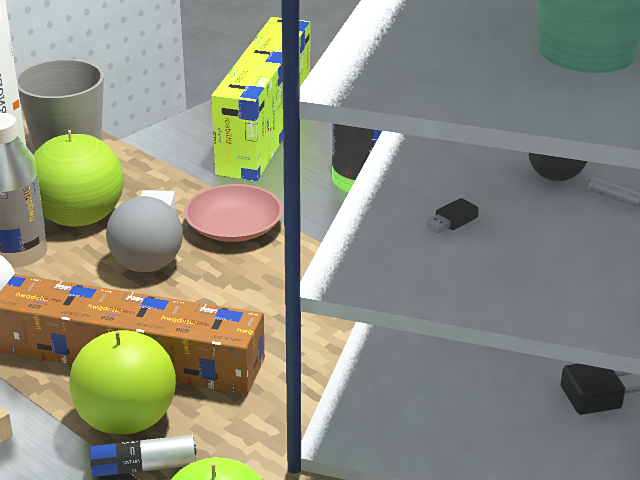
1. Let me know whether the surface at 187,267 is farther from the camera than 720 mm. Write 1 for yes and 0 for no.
1
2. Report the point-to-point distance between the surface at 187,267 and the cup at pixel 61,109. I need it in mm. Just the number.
194
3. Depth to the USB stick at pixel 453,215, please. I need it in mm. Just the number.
832
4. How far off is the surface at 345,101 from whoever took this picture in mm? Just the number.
695
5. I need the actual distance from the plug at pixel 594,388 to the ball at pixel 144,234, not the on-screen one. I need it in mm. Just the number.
377
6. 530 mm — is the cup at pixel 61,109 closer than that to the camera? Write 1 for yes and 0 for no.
0
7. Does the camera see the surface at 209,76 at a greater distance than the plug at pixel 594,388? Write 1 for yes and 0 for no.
1
